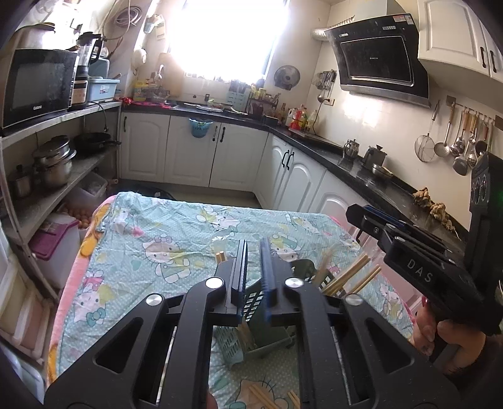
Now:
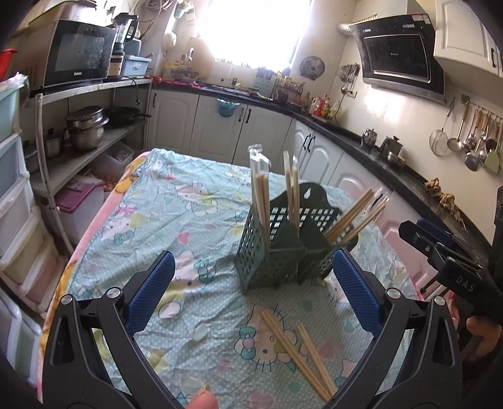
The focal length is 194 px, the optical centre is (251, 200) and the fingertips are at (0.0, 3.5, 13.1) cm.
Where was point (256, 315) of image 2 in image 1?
[244, 390]
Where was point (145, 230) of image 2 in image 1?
[116, 307]
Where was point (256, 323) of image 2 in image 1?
[245, 398]
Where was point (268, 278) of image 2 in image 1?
[252, 357]
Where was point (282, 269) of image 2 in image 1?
[266, 349]
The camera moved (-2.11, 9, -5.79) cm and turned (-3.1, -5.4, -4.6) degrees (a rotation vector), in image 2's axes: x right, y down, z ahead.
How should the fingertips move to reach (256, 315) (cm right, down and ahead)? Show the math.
In image 1: (244, 390)
Lens distortion: too large to triangulate
Depth ≈ 24.6 cm
Right of the camera ≈ 0.8 cm
Down from the camera ≈ 16.6 cm
From the fingertips = (right, down, depth) − fingertips = (0.8, 16.6, 24.6) − (0.0, 3.5, 13.1) = (0.8, 13.1, 11.5) cm
If I closed now, would that point be between the fingertips? no
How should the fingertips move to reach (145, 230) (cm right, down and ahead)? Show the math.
In image 1: (116, 307)
Lens distortion: too large to triangulate
Depth ≈ 31.0 cm
Right of the camera ≈ -19.0 cm
Down from the camera ≈ 5.4 cm
From the fingertips = (right, down, depth) − fingertips = (-19.0, 5.4, 31.0) − (0.0, 3.5, 13.1) = (-19.0, 1.9, 17.9) cm
If I closed now, would that point be between the fingertips? no
